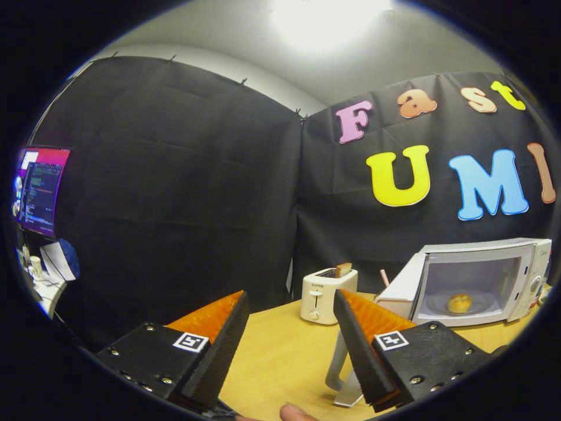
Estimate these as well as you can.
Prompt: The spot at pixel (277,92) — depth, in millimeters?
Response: 1581 millimeters

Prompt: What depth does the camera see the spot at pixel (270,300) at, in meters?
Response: 0.919 meters

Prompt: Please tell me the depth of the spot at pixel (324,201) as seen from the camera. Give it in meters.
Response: 0.995 meters

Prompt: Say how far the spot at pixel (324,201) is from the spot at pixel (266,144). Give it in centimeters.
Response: 49.5 centimeters

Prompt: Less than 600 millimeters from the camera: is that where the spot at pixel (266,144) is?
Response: no

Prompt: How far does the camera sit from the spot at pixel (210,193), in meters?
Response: 0.824 meters

